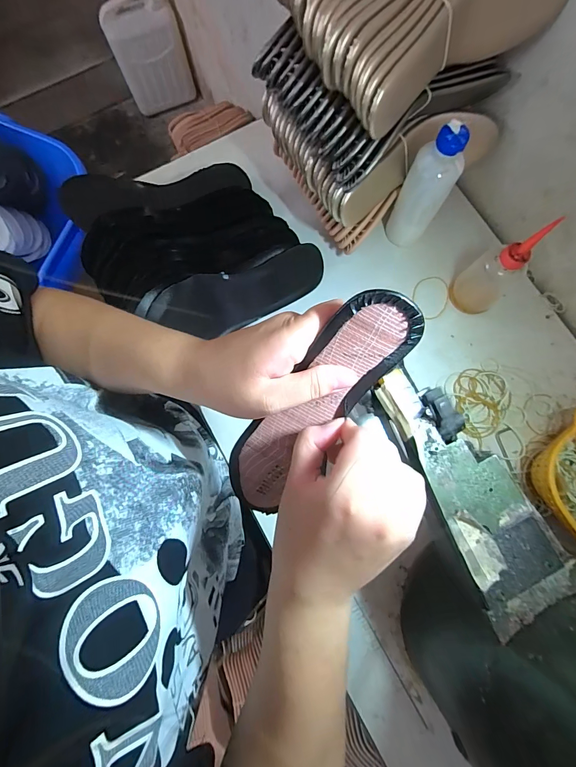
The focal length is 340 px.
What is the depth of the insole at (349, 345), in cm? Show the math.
Endpoints: (405, 296), (237, 496)
True size ≈ 19.8 cm
Apparent size = √((405 - 237)² + (496 - 296)²) = 261 px
Depth = focal length · true size / apparent size = 340 · 19.8 / 261 = 25.8 cm
